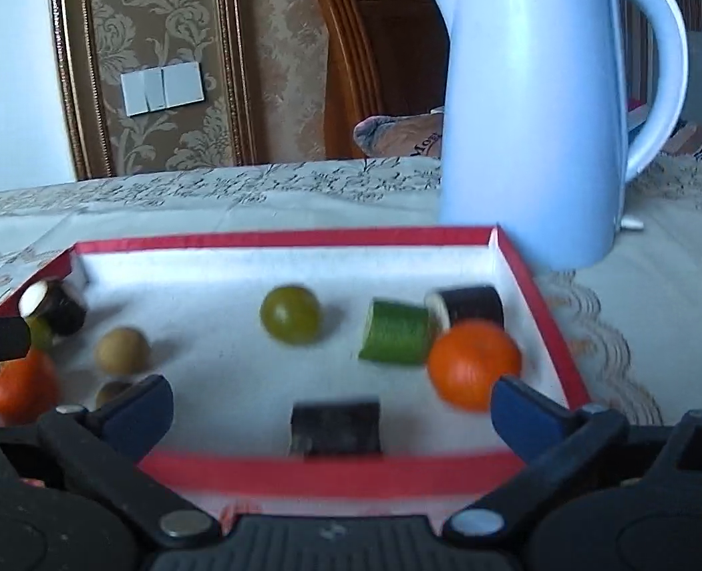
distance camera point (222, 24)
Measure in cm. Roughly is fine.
95 centimeters

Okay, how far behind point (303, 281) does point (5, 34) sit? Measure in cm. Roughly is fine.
37 centimeters

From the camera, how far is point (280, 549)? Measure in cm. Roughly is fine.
5 centimeters

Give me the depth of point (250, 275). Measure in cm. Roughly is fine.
34 centimeters

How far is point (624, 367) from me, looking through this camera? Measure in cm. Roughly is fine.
24 centimeters

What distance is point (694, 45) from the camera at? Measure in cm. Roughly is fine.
246 centimeters

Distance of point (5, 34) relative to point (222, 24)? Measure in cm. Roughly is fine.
47 centimeters

